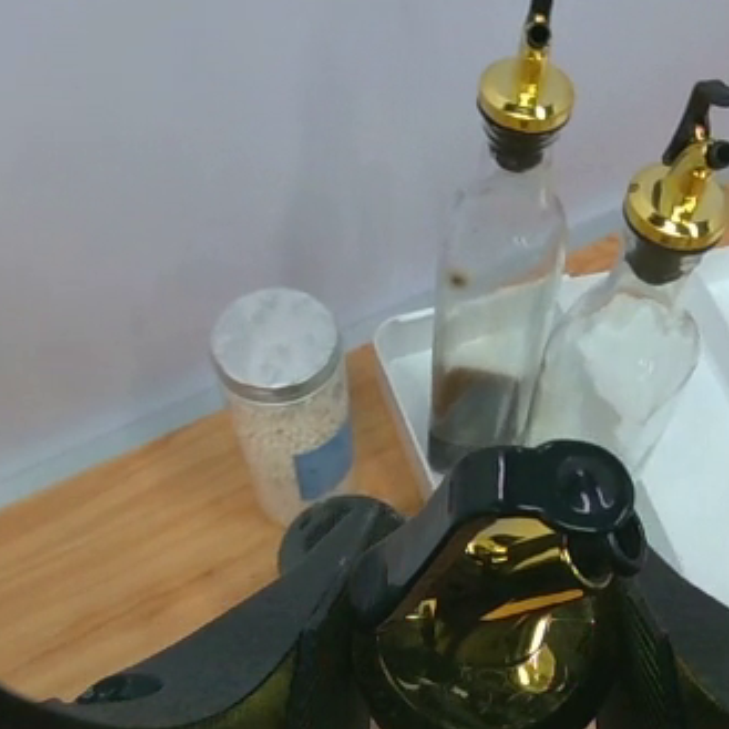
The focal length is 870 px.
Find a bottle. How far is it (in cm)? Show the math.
Pixel: (504, 253)
Edge pixels: (450, 210), (565, 233)
Size in pixels = √((565 − 450)² + (233 − 210)²) = 117 px
Physical size ≈ 5.0 cm
Distance = focal length × physical size / size in pixels = 870 × 5.0 / 117 = 37.2 cm
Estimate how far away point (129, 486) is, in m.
0.50
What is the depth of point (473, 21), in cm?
44.8
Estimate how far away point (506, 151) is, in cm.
32.1
